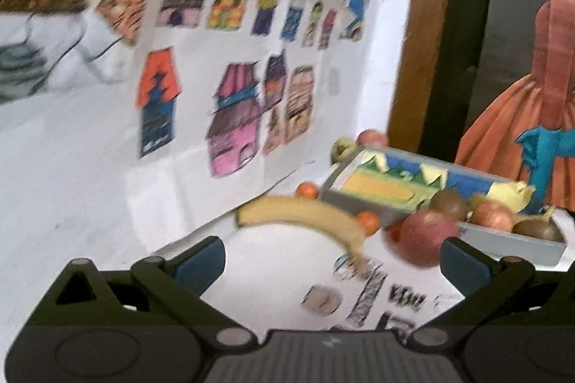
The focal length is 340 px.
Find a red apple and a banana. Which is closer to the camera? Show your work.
Red apple: pixel (425, 229), depth: about 35.2 cm
Banana: pixel (315, 215), depth: about 39.9 cm
Depths: 35.2 < 39.9
Closer: red apple
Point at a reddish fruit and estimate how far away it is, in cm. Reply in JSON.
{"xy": [368, 219], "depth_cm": 41.1}
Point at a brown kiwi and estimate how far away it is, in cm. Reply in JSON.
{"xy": [448, 202], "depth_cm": 44.1}
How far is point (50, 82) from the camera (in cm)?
14.0
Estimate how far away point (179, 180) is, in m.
0.268
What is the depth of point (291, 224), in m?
0.406
